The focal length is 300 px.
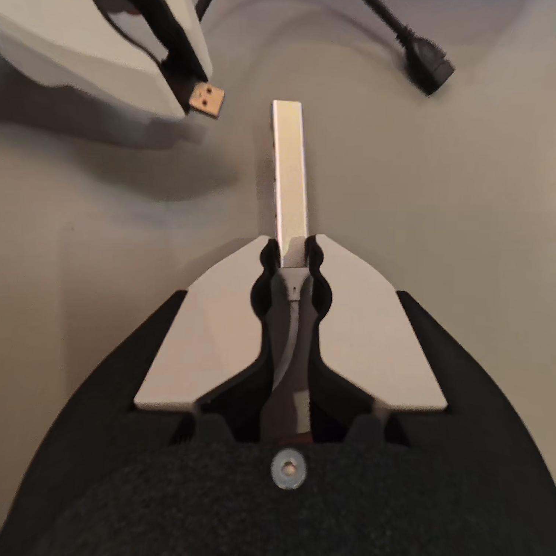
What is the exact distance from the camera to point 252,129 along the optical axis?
16.8 cm

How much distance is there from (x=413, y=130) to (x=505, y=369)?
0.147 m

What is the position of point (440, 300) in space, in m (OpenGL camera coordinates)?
(0.091, -0.012, -0.162)

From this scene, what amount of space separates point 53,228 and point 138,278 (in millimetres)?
49

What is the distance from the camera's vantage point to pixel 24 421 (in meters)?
0.141

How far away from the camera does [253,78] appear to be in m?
0.172

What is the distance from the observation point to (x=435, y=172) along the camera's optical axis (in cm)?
17.2

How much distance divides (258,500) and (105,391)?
41 millimetres

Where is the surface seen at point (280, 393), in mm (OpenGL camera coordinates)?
(2, -56, -150)

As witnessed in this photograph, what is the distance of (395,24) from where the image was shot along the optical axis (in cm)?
17.0

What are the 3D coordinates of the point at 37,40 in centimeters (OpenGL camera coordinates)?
(-6.8, 6.8, -8.4)

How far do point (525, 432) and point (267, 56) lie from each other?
21.0 cm

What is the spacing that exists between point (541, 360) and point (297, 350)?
13.6cm

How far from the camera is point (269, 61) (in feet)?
0.572

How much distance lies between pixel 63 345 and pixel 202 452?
12.7 cm

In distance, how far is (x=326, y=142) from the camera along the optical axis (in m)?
0.170

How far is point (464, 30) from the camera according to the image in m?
0.187

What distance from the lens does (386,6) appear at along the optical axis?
0.186 m
